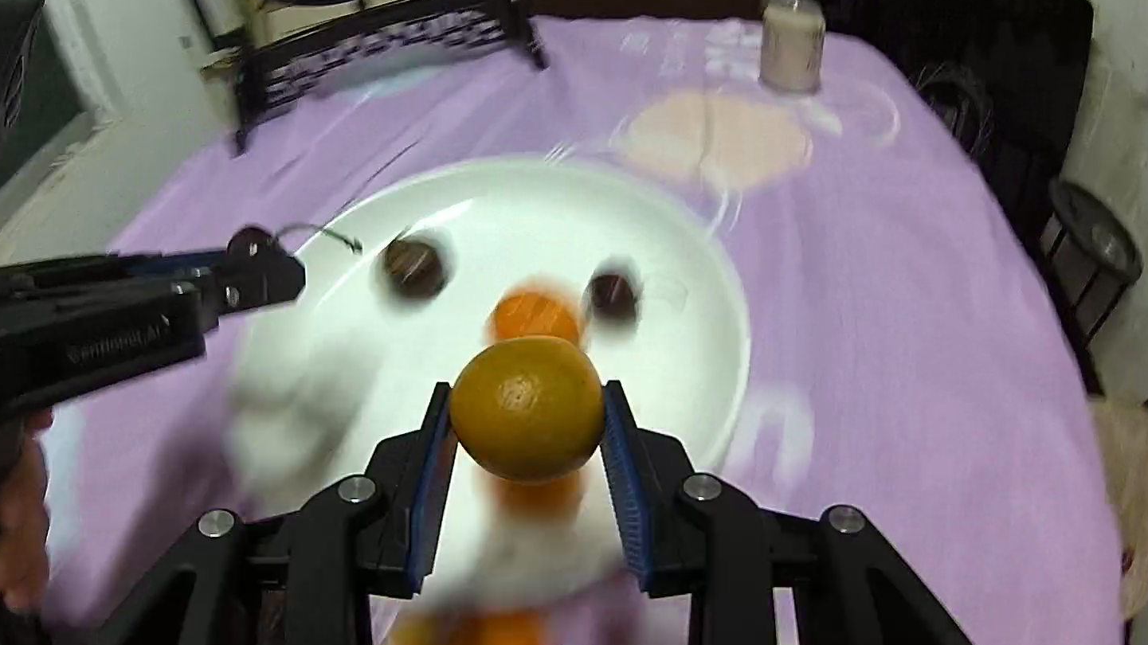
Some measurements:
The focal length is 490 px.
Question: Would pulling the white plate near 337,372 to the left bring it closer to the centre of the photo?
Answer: no

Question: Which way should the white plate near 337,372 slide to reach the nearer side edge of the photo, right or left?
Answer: left

